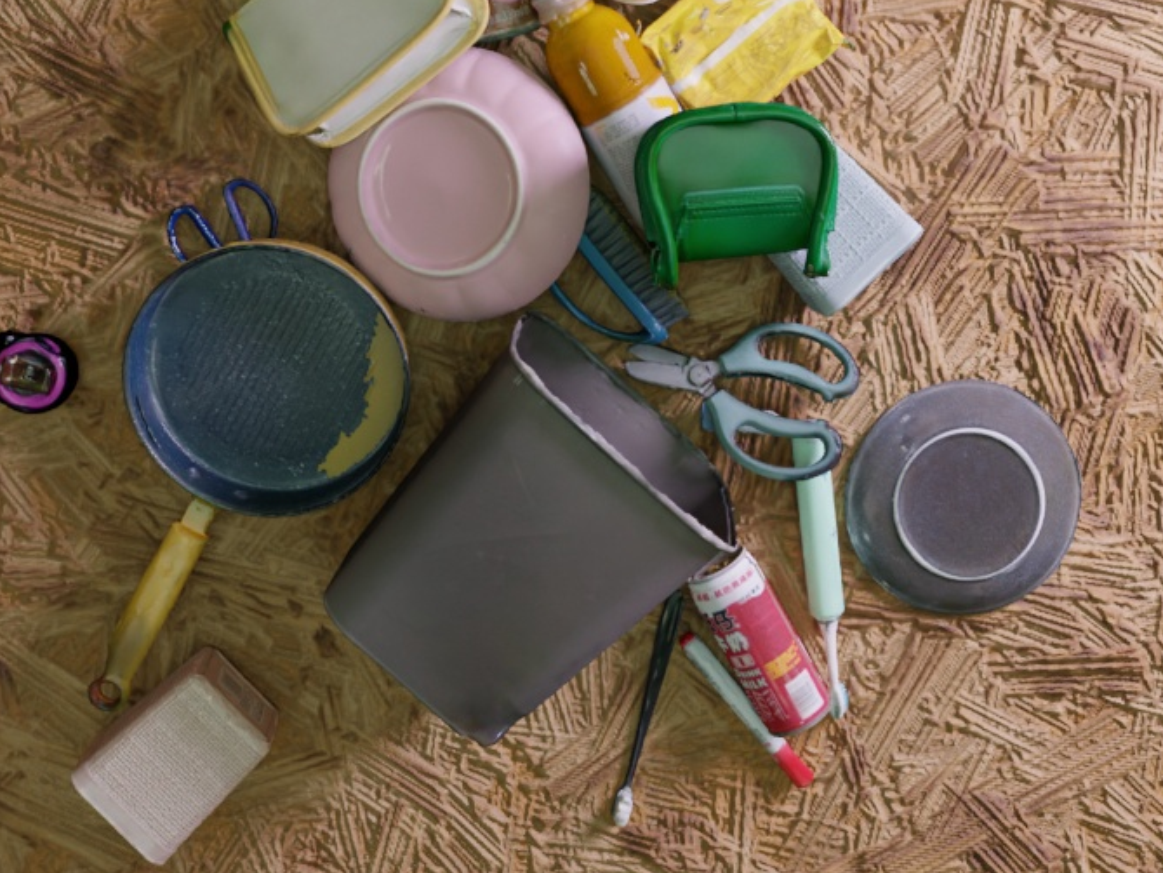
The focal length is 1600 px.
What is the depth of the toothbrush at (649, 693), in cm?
117.6
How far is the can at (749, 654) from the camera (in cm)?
115.6
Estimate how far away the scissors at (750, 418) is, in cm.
114.2
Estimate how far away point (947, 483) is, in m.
1.161
